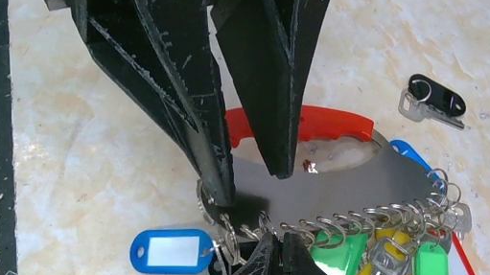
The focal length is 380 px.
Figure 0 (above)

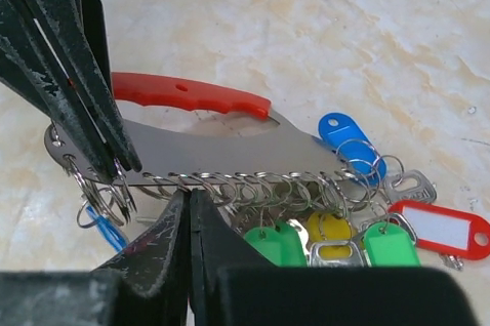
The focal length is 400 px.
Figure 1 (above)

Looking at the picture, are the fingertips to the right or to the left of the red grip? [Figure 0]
Left.

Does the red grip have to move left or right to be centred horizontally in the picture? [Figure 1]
Right.

